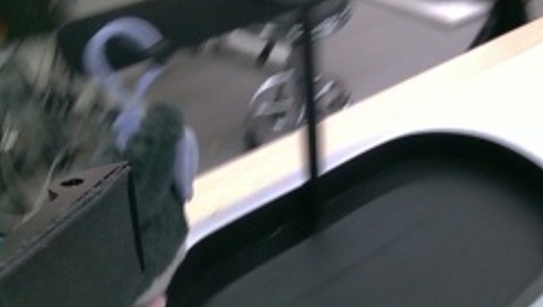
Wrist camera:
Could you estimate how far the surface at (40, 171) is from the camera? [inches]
62.1 inches

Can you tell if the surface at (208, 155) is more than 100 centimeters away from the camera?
yes

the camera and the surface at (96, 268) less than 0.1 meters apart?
yes

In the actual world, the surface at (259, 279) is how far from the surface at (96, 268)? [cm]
25.3 centimeters

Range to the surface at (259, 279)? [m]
0.321 meters

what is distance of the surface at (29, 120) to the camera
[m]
1.520 meters

